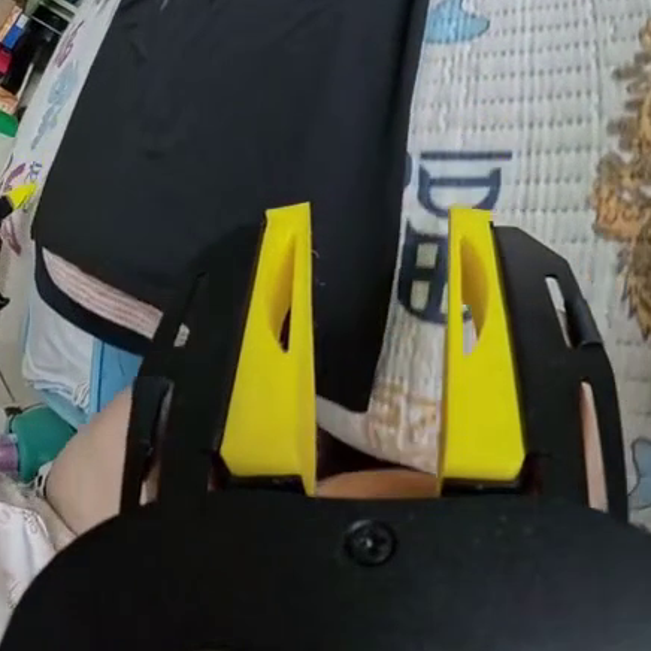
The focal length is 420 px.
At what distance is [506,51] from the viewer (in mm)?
266

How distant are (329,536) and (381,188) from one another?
308mm

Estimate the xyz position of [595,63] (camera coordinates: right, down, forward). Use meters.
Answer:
(0.199, -0.183, 0.226)

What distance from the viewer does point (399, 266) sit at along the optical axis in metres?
0.329

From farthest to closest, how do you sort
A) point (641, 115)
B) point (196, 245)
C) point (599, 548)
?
point (196, 245) > point (641, 115) > point (599, 548)

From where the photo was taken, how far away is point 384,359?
33.5cm

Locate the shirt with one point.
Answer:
(257,17)

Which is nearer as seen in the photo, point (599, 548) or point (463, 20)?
point (599, 548)

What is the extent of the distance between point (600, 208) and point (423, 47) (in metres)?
0.211

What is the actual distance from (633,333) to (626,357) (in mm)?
16

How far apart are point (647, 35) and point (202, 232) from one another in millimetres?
447

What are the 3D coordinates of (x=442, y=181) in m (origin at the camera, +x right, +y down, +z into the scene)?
(0.091, -0.110, 0.305)

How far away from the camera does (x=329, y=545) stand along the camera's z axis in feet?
0.177

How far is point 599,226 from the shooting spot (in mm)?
238

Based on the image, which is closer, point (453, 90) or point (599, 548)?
point (599, 548)

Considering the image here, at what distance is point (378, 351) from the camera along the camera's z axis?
33.7cm

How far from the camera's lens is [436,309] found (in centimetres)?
31.1

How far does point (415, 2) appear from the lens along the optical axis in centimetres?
29.7
